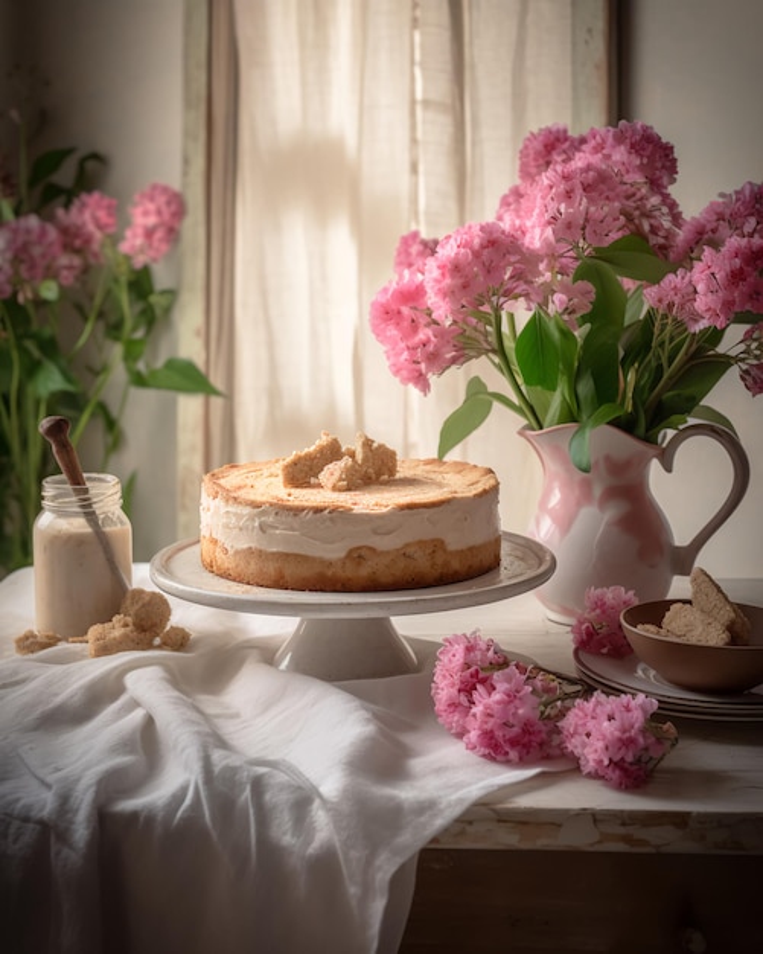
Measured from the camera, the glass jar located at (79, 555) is 1.4 m away.
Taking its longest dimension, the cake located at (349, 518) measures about 0.2 m.
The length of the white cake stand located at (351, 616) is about 0.3 m.
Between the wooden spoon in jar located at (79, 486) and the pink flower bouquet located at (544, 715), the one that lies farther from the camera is the wooden spoon in jar.
